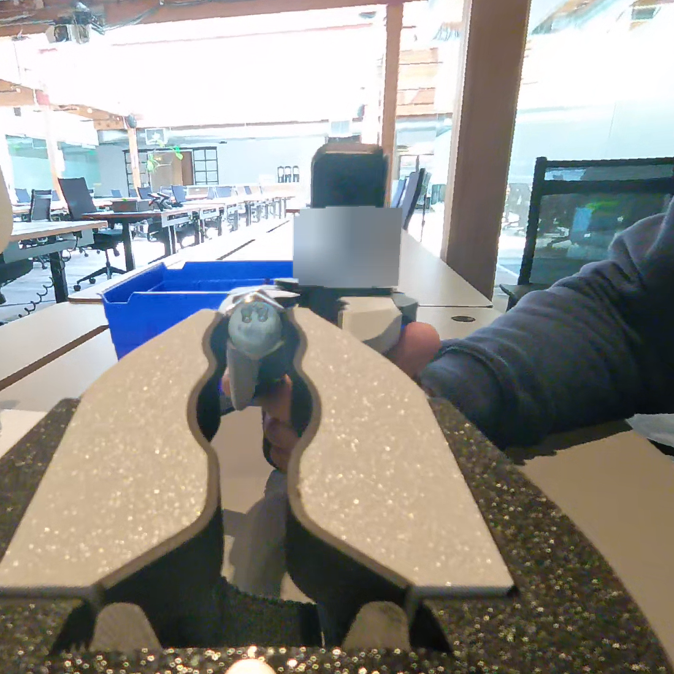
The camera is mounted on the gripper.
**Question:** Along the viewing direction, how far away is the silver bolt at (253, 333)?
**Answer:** Approx. 13.1cm

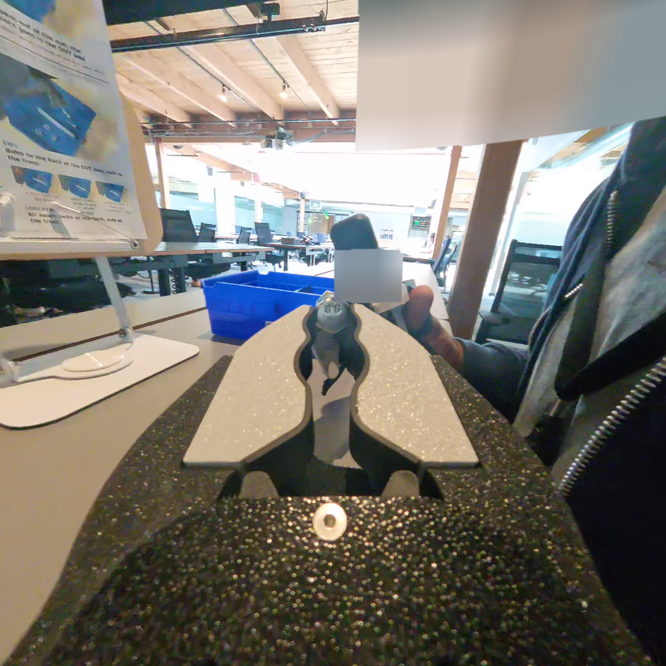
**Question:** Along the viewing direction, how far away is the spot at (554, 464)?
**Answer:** Approx. 20.0cm

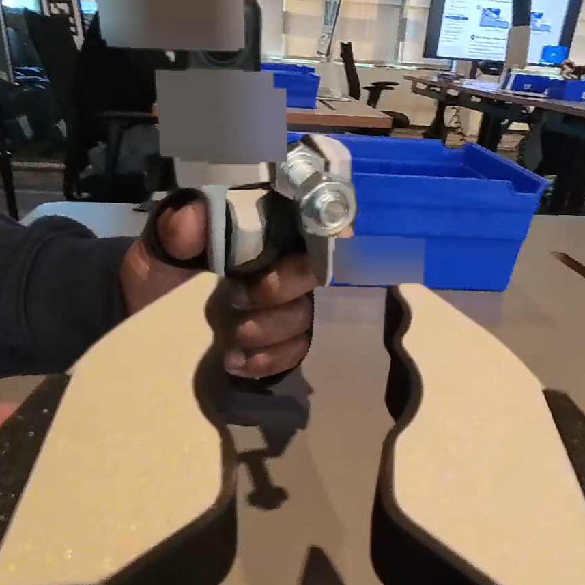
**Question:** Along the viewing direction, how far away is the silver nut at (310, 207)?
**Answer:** Approx. 15.4cm

